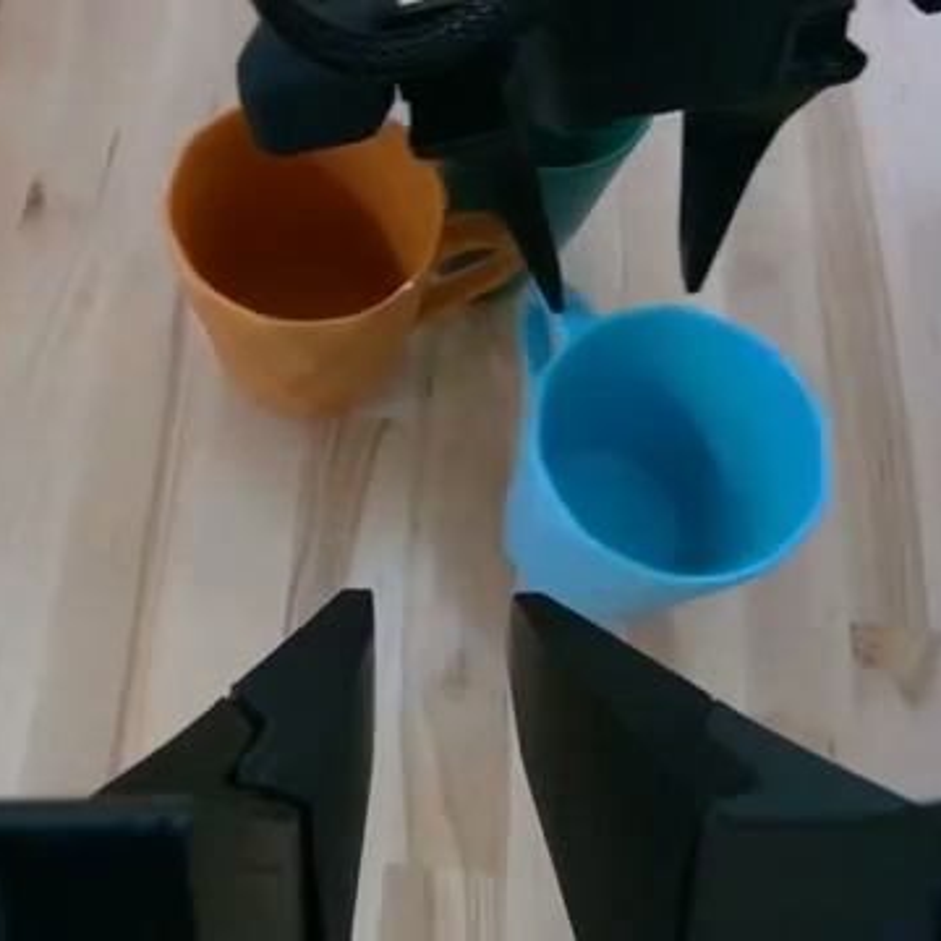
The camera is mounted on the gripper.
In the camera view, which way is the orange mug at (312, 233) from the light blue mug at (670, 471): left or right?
Left.
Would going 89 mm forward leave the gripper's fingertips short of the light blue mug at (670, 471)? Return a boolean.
True
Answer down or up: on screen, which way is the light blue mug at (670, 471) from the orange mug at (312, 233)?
Down.
